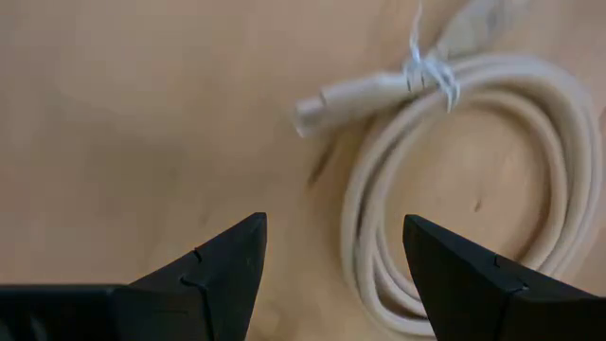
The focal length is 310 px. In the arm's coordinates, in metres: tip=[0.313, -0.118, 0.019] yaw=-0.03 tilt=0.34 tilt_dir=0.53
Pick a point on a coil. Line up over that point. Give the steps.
Coil: pixel (365, 218)
Where the gripper would land: (311, 206)
Gap right in the picture ~ 0.019 m
Gap up in the picture ~ -0.002 m
Picture right, in the arm's axes = (cos(yaw), sin(yaw)) = (cos(-0.03), sin(-0.03)) = (1.000, -0.030)
Picture up, in the arm's axes = (-sin(yaw), cos(yaw)) = (0.030, 1.000)
Move = gap right * picture right + gap up * picture up = 0.019 * (1.000, -0.030) + (-0.002) * (0.030, 1.000) = (0.019, -0.003) m
Target = tip + move = (0.313, -0.118) + (0.019, -0.003) = (0.332, -0.121) m
Length of the move = sqrt(0.019**2 + (-0.003)**2) = 0.019 m
Already lined up (within 0.02 m)? 0.019 < 0.02, so yes
